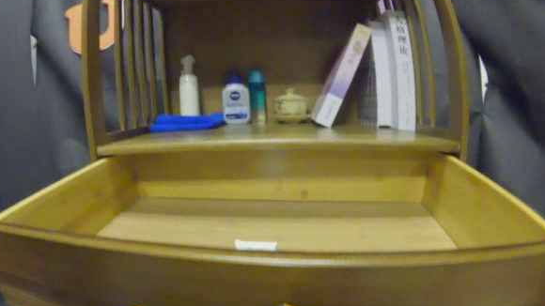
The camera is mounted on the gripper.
Weighing the blue cap located at x=236, y=79 against pixel x=55, y=188 for camera distance, the nearer is pixel x=55, y=188.
Weighing the small pale lidded jar located at x=290, y=105 against the drawer located at x=267, y=292 for camera distance, the nearer is the drawer.
Weighing the white pump bottle located at x=189, y=87 against pixel x=28, y=51 for camera distance, the nearer is the white pump bottle located at x=189, y=87.
Weighing pixel x=385, y=217 against pixel x=156, y=21 for camera distance, the nearer is pixel x=385, y=217.
Pixel x=421, y=19 has a depth from the camera of 447 mm.
The direct distance between the blue cap located at x=236, y=79 and the white pump bottle located at x=189, y=87 works out to 110 mm.
